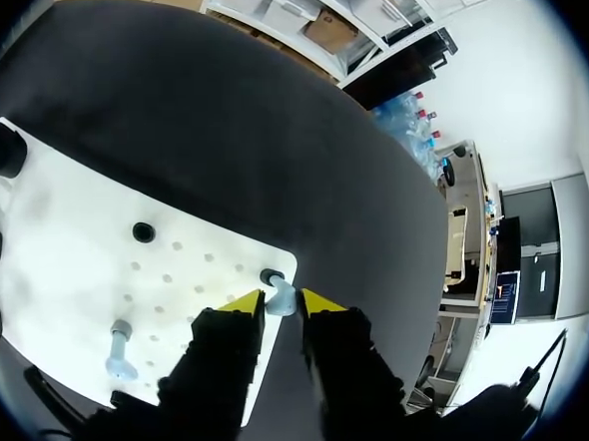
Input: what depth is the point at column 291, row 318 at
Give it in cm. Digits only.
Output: 14.3
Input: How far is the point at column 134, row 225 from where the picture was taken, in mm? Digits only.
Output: 83
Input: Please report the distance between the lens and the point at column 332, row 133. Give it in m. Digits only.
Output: 0.185
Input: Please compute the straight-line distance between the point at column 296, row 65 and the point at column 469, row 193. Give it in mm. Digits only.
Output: 2846
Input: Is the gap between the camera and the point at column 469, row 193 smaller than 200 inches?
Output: yes
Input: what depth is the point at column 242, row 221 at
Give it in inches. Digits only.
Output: 5.2
